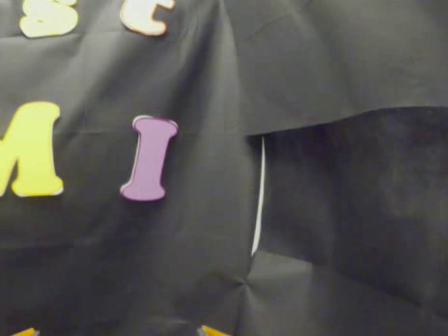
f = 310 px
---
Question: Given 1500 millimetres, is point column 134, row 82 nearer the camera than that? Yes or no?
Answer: Yes.

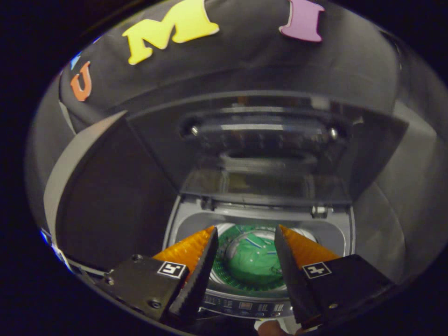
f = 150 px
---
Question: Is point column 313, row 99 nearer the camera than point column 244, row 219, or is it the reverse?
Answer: point column 313, row 99

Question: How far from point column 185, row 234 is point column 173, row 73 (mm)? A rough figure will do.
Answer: 588

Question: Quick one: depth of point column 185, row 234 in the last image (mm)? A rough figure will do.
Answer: 288

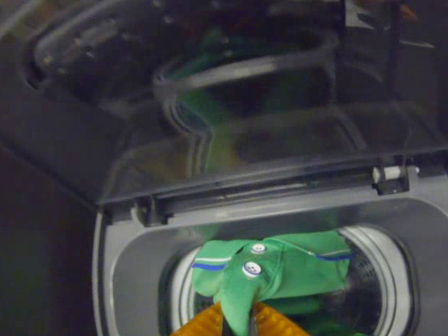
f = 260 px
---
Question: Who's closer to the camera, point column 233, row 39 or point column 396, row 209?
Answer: point column 233, row 39

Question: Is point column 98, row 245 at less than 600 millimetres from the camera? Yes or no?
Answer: Yes.

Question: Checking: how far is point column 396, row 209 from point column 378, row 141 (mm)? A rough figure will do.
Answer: 79

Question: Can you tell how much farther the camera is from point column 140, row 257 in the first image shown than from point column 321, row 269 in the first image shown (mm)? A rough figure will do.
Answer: 190

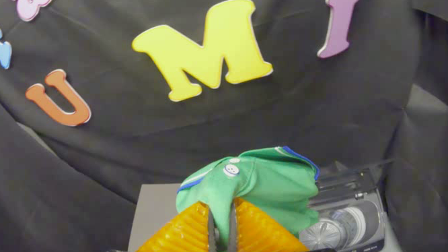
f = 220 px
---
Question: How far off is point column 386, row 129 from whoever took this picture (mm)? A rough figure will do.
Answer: 828

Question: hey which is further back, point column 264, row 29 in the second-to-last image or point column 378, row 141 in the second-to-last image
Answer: point column 378, row 141 in the second-to-last image

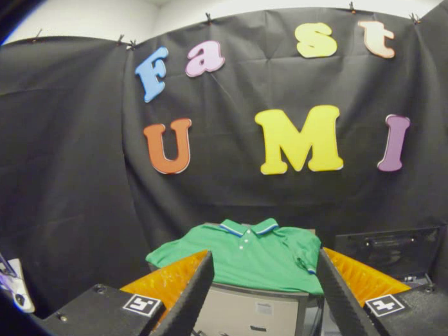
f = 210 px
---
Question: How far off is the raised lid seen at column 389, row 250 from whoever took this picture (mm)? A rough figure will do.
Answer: 409

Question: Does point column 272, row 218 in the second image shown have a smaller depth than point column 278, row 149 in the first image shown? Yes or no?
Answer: Yes.

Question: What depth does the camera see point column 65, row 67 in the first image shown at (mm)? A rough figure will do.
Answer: 809

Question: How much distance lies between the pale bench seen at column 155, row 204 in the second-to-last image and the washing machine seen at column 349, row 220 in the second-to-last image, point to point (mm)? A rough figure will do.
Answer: 672

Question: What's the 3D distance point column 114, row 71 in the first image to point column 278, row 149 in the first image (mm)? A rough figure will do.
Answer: 555

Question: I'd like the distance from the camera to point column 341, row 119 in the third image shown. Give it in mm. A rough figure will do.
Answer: 160

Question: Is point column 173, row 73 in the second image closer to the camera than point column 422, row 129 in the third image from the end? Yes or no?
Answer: No.

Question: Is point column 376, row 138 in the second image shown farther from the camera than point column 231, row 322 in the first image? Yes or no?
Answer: No.

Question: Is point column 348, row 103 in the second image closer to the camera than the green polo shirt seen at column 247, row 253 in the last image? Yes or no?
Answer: Yes.

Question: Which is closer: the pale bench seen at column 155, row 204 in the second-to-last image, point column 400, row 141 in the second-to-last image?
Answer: pale bench seen at column 155, row 204 in the second-to-last image

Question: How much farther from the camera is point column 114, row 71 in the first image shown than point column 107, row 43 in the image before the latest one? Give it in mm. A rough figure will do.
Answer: 333

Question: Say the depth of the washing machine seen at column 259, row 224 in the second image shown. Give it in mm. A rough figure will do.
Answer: 273

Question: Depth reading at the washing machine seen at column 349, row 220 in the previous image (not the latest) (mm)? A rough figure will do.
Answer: 606

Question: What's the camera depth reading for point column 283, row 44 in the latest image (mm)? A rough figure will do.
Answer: 772

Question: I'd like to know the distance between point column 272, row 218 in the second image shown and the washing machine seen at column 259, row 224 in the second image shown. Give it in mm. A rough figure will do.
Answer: 36

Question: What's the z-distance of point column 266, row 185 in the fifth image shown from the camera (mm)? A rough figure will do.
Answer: 926

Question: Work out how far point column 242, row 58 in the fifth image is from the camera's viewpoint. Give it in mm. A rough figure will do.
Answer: 854

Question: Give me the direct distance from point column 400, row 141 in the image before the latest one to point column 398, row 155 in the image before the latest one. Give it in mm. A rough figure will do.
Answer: 98

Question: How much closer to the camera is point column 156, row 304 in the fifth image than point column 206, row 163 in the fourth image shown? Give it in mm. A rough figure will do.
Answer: 1088

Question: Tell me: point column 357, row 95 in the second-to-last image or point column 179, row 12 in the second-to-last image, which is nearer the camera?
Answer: point column 179, row 12 in the second-to-last image

